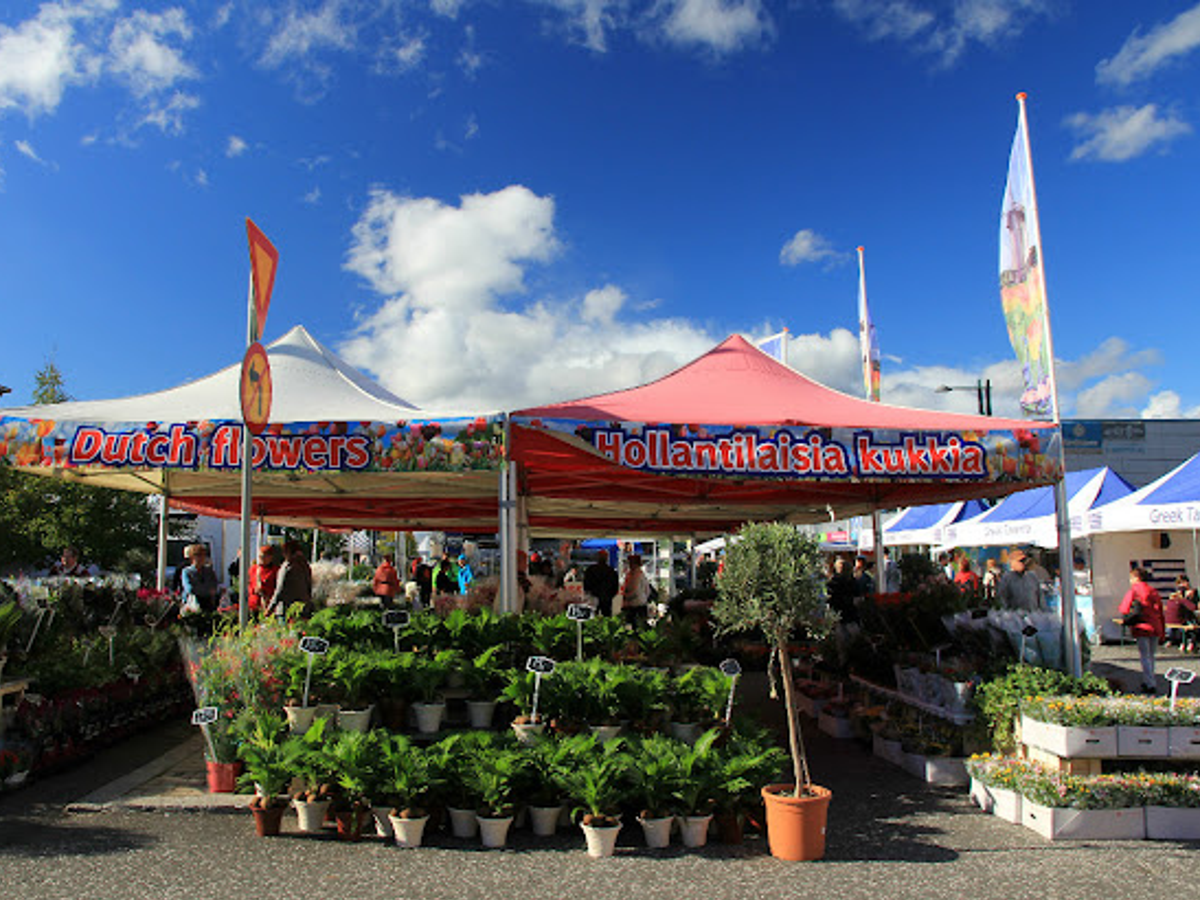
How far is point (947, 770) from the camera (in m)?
6.398
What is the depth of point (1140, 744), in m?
5.418
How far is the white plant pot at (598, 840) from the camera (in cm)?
476.2
